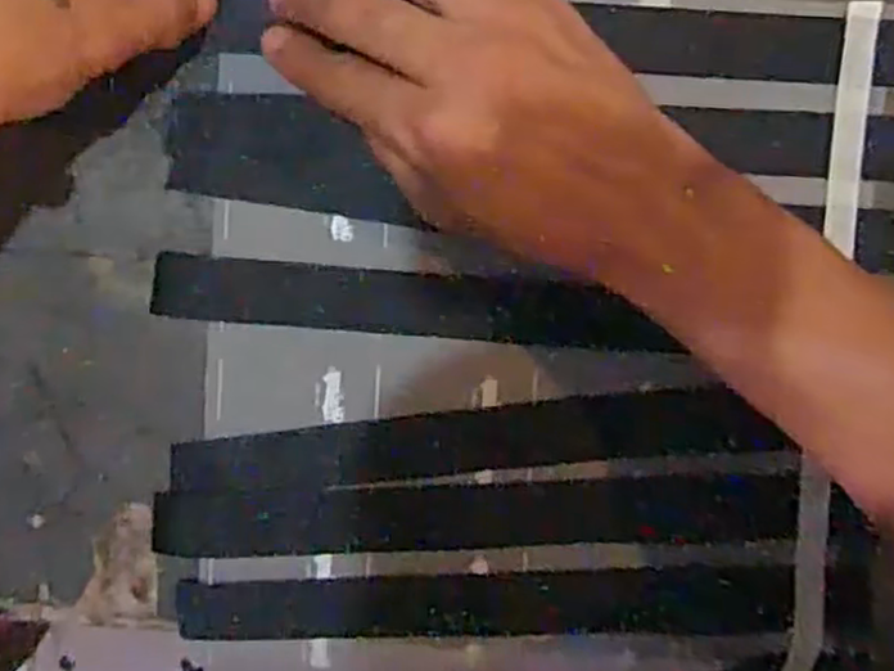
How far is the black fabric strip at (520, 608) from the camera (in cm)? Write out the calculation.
Opposite edges: (175, 605), (791, 601)
Physical span ≈ 25.0 cm
Span in the image = √((791 - 175)² + (605 - 601)²) = 616 px
Focal length ≈ 900 px
Depth = focal length · physical span / span in the image = 900 · 25.0 / 616 = 36.5 cm
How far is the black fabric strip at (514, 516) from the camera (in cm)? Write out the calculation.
Opposite edges: (155, 524), (796, 507)
Physical span ≈ 25.9 cm
Span in the image = √((796 - 155)² + (524 - 507)²) = 641 px
Depth = focal length · physical span / span in the image = 900 · 25.9 / 641 = 36.4 cm
